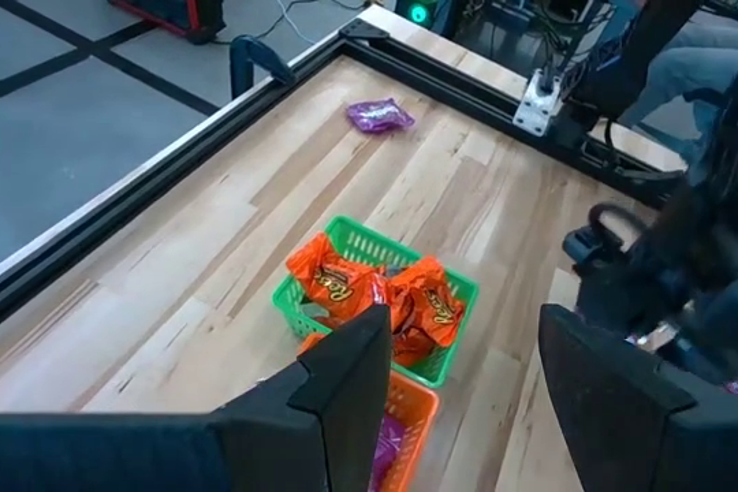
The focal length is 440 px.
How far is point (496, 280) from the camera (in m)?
0.499
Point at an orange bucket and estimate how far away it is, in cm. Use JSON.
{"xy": [410, 401], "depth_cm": 34.8}
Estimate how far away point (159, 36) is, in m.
1.917
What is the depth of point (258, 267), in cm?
42.7
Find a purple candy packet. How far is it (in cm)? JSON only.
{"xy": [392, 429], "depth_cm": 35.5}
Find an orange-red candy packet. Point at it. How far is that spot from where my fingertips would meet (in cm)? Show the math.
Where the fingertips would meet: pixel (471, 327), depth ≈ 11.0 cm
Orange-red candy packet: pixel (343, 284), depth ≈ 37.4 cm
Ahead = object depth - fingertip depth = 37.4 - 11.0 = 26.4 cm
Right of the fingertips ≈ -8.3 cm
Down from the fingertips ≈ 1.0 cm
Distance = sqrt(ahead^2 + right^2 + down^2) = sqrt(26.4^2 + (-8.3)^2 + 1.0^2) = 27.7 cm
